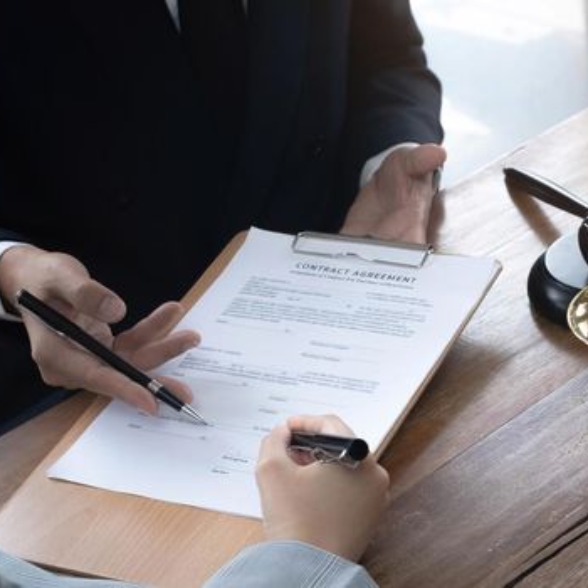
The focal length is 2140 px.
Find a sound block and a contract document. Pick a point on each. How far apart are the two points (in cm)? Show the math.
Sound block: pixel (578, 274), depth ≈ 133.6 cm
Contract document: pixel (286, 363), depth ≈ 128.9 cm
Difference across the image ≈ 18.6 cm
Depth difference = 133.6 - 128.9 = 4.7 cm
Straight-line distance = √(difference across the image² + depth difference²) = √(18.6² + 4.7²) = 19.2 cm
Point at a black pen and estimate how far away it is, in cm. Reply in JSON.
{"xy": [103, 353], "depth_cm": 128.1}
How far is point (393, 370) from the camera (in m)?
1.27
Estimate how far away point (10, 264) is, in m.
1.37
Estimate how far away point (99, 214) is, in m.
1.55
